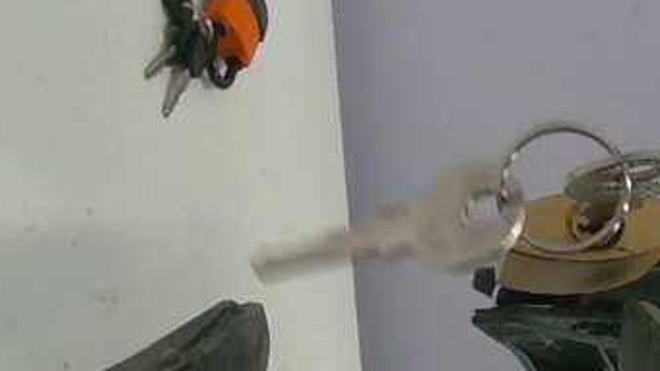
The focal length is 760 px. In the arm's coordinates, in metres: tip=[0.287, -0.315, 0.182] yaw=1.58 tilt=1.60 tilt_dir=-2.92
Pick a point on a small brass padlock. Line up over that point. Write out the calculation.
Small brass padlock: pixel (560, 220)
Going straight down, the gripper lands at: (438, 315)
Gap right in the image ≈ -0.022 m (as if seen from straight overhead; perspective puts the point's pixel right of the landing spot)
Gap up in the image ≈ -0.003 m
Image right, in the arm's axes = (cos(yaw), sin(yaw)) = (cos(1.58), sin(1.58)) = (-0.009, 1.000)
Image up, in the arm's axes = (-sin(yaw), cos(yaw)) = (-1.000, -0.009)
Move = gap right × image right + gap up × image up = -0.022 × (-0.009, 1.000) + (-0.003) × (-1.000, -0.009) = (0.003, -0.022) m
Goal = tip + move = (0.287, -0.315) + (0.003, -0.022) = (0.290, -0.337) m
Distance to move = √(0.003² + (-0.022)²) = 0.022 m
Lined up before the move (within 0.02 m)? 0.022 ≥ 0.02, so no
